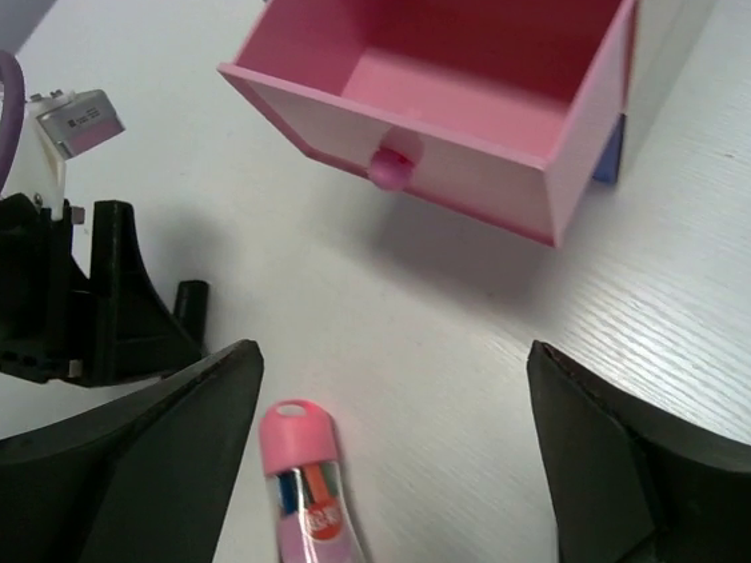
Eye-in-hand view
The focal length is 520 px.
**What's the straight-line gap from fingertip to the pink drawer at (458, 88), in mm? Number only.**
172

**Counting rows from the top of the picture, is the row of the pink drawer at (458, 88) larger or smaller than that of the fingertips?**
smaller

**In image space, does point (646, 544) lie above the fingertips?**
no

